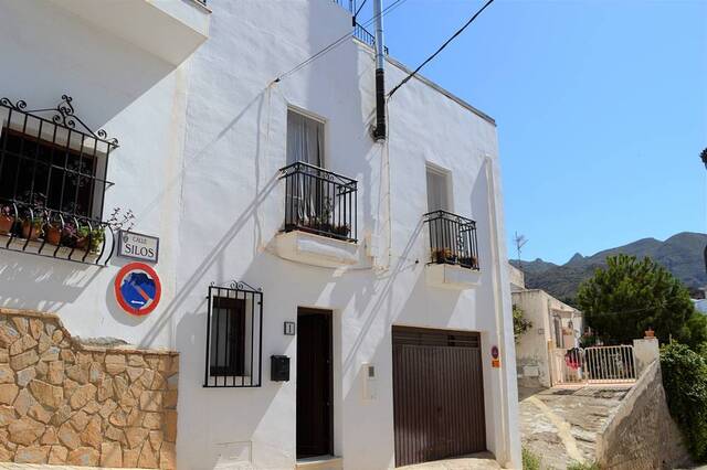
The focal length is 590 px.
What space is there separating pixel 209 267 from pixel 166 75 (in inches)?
91.9

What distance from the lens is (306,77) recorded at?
8.84 meters

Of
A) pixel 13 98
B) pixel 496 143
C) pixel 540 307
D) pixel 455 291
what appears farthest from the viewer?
pixel 540 307

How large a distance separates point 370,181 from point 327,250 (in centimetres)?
191

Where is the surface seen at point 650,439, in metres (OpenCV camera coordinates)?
(7.40, 5.12, 14.75)

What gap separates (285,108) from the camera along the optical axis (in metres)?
8.40

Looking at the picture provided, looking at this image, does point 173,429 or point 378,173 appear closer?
point 173,429

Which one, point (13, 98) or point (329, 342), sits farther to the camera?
point (329, 342)

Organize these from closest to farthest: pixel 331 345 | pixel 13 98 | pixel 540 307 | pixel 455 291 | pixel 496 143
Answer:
pixel 13 98 < pixel 331 345 < pixel 455 291 < pixel 496 143 < pixel 540 307

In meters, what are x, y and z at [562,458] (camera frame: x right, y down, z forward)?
(4.20, 4.49, 11.87)

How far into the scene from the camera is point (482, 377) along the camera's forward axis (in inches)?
425

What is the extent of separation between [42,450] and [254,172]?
13.1ft

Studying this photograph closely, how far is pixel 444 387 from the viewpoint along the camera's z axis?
995 cm

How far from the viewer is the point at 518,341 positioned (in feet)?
58.4

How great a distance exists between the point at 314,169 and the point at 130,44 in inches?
116

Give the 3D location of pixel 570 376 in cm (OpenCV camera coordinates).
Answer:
(655, 428, 1783)

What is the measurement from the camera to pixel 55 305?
5562 millimetres

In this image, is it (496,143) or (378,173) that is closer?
(378,173)

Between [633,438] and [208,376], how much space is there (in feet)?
38.1

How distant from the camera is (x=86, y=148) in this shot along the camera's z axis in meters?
6.13

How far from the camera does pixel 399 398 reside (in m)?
9.11

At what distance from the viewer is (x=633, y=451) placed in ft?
45.8

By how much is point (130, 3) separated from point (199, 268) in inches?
116
